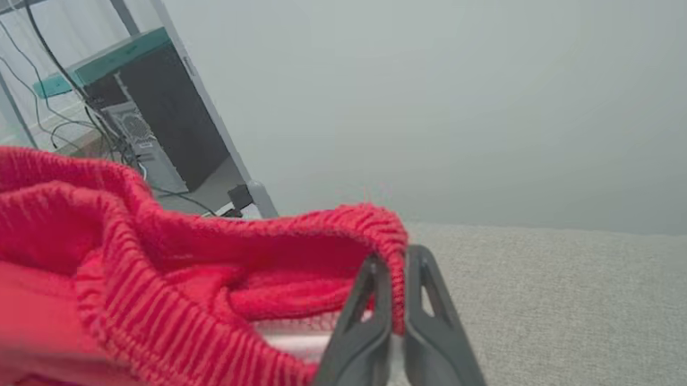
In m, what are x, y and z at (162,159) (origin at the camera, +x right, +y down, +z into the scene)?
(-0.484, -0.090, 1.249)

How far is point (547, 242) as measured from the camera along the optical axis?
35.1 centimetres

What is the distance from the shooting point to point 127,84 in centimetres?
115.2

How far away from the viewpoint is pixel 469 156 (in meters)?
0.645

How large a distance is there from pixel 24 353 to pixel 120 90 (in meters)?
1.152

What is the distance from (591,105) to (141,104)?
1.067 metres

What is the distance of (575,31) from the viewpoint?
1.566 feet

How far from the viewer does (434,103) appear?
625 millimetres

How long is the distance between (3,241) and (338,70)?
0.577 m

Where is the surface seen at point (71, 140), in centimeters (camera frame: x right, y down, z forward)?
(-97.4, -19.1, 168.5)

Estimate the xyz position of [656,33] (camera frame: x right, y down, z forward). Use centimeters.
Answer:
(33.8, -17.3, 43.7)

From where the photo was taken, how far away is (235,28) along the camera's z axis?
0.731 meters

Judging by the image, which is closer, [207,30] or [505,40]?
[505,40]

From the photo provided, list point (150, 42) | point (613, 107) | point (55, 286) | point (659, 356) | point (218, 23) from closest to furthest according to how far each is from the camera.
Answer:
point (55, 286)
point (659, 356)
point (613, 107)
point (218, 23)
point (150, 42)

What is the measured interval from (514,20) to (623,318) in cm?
37.6

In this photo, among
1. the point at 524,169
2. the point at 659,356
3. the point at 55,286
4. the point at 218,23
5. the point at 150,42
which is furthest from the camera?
the point at 150,42

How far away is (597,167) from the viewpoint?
0.554 meters

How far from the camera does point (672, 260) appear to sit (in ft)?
0.968

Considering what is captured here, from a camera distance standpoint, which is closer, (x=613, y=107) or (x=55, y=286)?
(x=55, y=286)

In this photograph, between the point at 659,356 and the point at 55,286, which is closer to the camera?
the point at 55,286

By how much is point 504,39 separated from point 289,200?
54.8 cm

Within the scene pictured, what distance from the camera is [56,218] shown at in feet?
0.466

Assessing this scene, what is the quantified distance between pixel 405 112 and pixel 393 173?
0.394 ft
